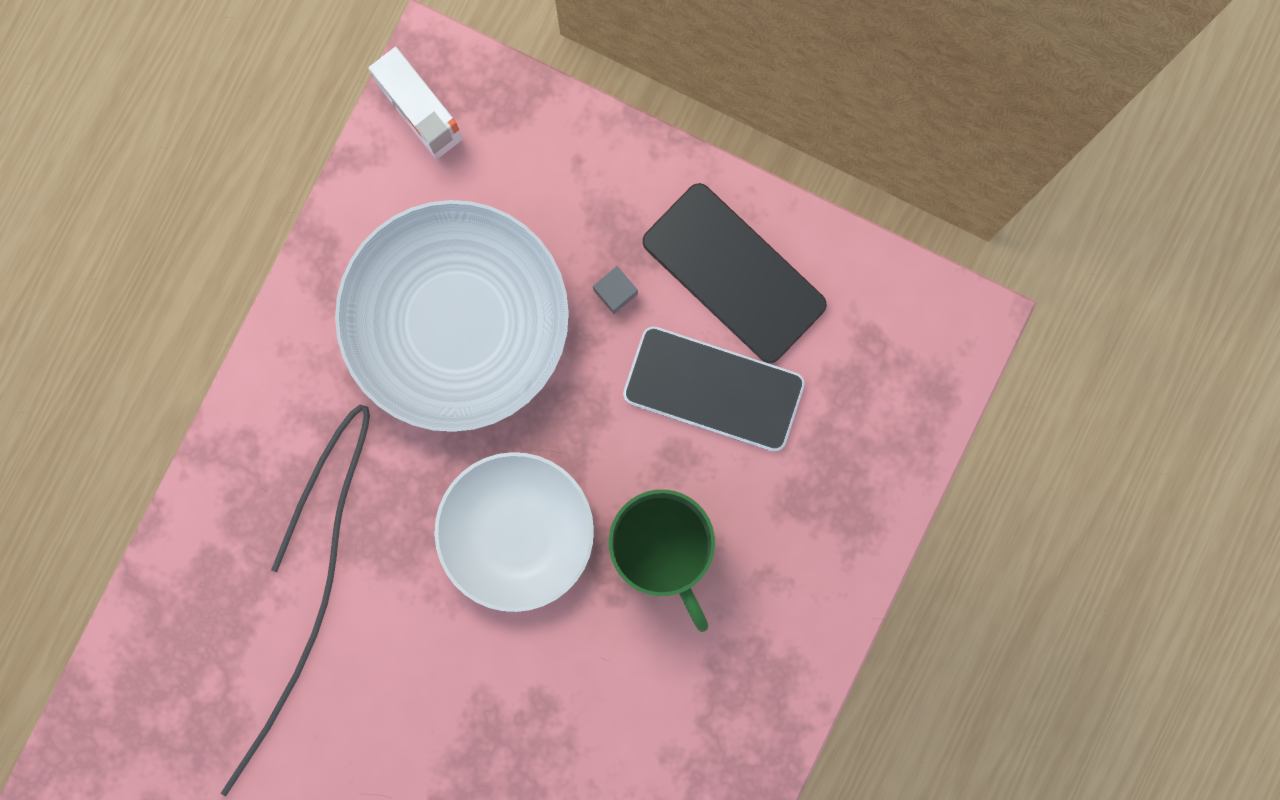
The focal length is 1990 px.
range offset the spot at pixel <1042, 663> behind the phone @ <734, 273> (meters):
0.8
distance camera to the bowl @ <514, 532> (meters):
1.7
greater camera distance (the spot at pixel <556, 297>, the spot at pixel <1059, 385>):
spot at pixel <1059, 385>
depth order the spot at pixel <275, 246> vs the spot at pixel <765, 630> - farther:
spot at pixel <275, 246>
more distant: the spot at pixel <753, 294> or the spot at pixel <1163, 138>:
spot at pixel <1163, 138>
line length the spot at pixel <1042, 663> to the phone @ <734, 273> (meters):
1.0
